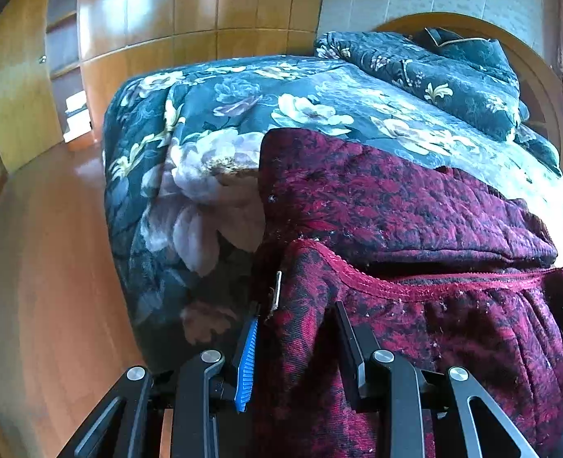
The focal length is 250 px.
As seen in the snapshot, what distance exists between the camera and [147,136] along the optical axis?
14.84 inches

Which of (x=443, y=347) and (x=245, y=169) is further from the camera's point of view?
(x=245, y=169)

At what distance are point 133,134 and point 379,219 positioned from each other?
434 millimetres

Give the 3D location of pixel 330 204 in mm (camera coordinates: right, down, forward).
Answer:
(35, -17, 177)

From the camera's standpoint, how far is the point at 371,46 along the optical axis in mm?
1092

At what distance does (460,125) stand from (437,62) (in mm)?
576

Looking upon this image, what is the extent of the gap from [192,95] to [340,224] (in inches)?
18.81

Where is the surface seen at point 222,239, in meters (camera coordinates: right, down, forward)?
(-0.055, 0.009, 0.231)

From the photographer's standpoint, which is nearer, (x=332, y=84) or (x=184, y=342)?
(x=184, y=342)

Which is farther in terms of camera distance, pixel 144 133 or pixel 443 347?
pixel 144 133

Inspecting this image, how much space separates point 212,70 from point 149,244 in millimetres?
763

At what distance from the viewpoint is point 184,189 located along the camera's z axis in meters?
0.277

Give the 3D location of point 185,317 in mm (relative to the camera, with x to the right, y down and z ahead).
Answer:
(-78, 68, 182)

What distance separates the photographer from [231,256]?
0.717 ft

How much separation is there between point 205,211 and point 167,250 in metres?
0.059

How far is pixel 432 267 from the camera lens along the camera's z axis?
0.523 ft

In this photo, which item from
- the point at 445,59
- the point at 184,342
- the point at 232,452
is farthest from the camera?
the point at 445,59

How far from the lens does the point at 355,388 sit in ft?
0.208

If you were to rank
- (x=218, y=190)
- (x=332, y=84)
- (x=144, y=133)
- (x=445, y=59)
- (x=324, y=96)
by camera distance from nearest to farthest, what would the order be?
1. (x=218, y=190)
2. (x=144, y=133)
3. (x=324, y=96)
4. (x=332, y=84)
5. (x=445, y=59)

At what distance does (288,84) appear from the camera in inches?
22.13

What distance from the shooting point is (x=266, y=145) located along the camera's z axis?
0.245 metres

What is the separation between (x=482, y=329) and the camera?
118mm

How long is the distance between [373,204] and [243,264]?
117 mm
